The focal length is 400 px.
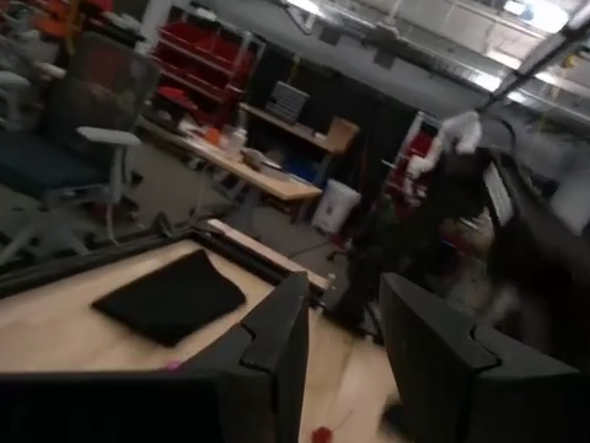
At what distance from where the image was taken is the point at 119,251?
0.646 m

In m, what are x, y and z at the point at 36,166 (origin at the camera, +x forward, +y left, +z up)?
(1.721, 1.100, 0.233)

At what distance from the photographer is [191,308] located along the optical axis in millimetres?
577

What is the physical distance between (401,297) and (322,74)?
199.73 inches

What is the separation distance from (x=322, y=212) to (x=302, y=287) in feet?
15.429

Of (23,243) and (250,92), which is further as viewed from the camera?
(250,92)

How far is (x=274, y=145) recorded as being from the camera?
4.987 metres

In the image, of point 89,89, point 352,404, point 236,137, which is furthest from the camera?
point 236,137

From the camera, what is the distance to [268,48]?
488.8cm

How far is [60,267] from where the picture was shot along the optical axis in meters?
0.534

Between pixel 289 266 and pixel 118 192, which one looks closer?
pixel 289 266

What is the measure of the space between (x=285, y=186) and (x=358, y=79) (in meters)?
2.940

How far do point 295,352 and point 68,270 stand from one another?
55.8 cm

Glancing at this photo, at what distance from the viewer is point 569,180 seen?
183.98 inches

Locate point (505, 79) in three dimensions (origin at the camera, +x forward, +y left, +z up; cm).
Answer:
(408.9, -221.5, 149.2)

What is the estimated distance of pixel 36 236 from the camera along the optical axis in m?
2.063

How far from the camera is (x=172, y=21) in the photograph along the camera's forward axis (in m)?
4.909

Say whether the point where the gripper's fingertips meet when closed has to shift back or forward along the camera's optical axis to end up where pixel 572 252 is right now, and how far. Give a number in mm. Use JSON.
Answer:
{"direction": "forward", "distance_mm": 181}

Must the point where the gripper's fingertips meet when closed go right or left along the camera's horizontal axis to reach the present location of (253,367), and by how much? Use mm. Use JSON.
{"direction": "left", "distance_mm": 20}

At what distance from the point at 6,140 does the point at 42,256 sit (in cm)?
58.5

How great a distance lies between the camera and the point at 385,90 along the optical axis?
15.613 ft

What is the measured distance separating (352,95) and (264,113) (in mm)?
1089

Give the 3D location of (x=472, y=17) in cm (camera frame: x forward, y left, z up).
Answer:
(386.2, -175.7, 201.2)

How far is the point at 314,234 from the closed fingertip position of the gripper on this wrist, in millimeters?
4441

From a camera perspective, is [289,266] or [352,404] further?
[289,266]

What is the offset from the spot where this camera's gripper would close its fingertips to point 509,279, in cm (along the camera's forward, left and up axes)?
(18.7, -14.9, -2.4)

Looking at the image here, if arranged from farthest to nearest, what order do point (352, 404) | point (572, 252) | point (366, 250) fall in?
point (366, 250)
point (352, 404)
point (572, 252)
